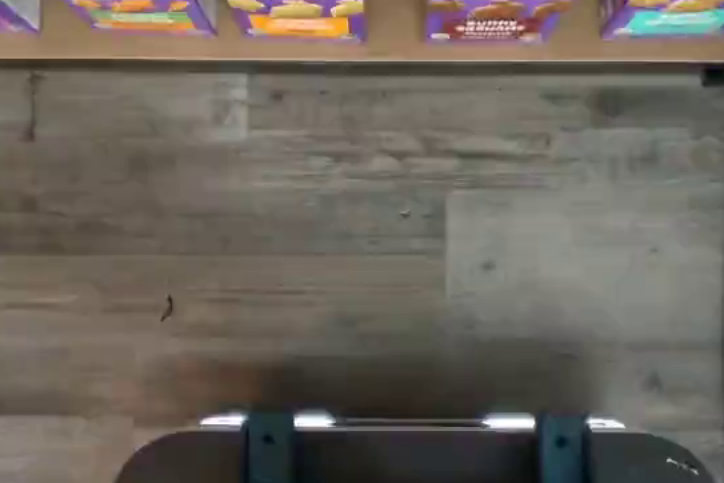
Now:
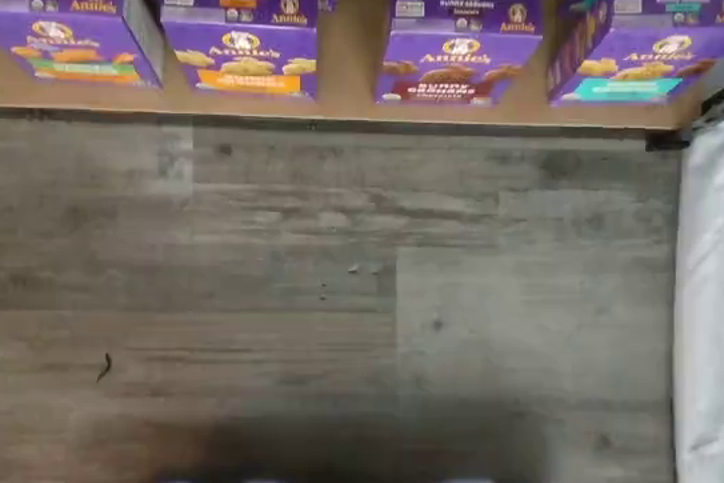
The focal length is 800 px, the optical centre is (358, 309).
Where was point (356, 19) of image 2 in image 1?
out of view
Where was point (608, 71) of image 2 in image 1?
[660, 2]
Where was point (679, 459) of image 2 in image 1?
out of view
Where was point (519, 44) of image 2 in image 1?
out of view
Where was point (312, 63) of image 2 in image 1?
[360, 4]
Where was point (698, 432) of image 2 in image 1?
out of view
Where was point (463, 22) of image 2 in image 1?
out of view
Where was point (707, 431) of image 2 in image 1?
out of view
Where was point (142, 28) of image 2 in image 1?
out of view
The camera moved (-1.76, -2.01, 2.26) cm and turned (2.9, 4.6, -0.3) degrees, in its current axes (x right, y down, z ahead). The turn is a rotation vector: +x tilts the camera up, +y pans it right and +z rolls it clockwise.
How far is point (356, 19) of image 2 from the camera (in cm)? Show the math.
Same point in image 1: out of view, so can't triangulate
Estimated depth ≈ 91.9 cm
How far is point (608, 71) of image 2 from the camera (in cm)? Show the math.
Same point in image 1: (660, 2)
Lens distortion: small
With the camera's turn undone = (660, 2) rotated by (-2.9, -4.6, 0.3) degrees = (585, 56)
Shift in x = 585 - 608 = -23 px
Pixels from centre = 585 - 358 = 227 px
Depth = (focal length * move right - pixels from centre * move ahead) / shift = (800 * (-1.76) - 227 * 2.26) / (-23) = (-1408 - 513.02) / (-23) = -1921.02 / (-23) = 83.5 cm
